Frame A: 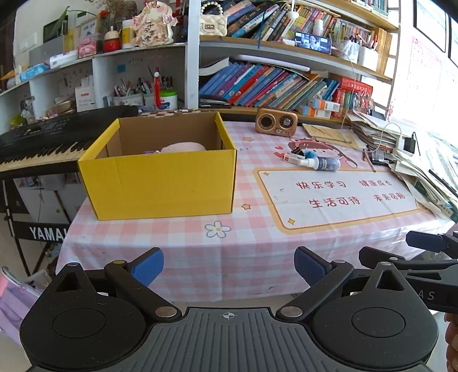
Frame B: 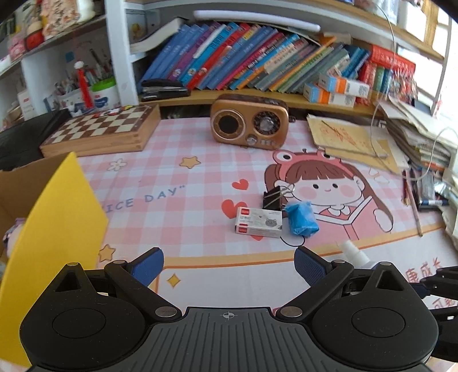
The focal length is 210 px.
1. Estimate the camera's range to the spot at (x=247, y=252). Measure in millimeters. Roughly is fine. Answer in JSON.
{"value_mm": 237}
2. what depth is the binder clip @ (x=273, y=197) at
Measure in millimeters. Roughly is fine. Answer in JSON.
{"value_mm": 284}
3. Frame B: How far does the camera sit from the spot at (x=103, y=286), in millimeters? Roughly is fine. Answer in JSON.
{"value_mm": 81}
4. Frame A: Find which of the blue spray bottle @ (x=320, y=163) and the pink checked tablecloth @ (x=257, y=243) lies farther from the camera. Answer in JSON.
{"value": "blue spray bottle"}
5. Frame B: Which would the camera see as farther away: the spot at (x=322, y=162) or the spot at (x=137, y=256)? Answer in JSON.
{"value": "spot at (x=322, y=162)"}
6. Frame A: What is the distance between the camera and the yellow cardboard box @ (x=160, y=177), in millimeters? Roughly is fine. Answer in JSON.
{"value_mm": 293}
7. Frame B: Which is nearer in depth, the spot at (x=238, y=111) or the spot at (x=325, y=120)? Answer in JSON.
{"value": "spot at (x=238, y=111)"}
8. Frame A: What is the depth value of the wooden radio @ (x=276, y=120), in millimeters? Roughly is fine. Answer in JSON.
{"value_mm": 652}
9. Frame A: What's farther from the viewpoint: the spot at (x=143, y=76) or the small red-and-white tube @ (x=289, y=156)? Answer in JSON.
{"value": "spot at (x=143, y=76)"}
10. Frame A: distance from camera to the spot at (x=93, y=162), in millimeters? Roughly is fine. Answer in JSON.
{"value_mm": 258}
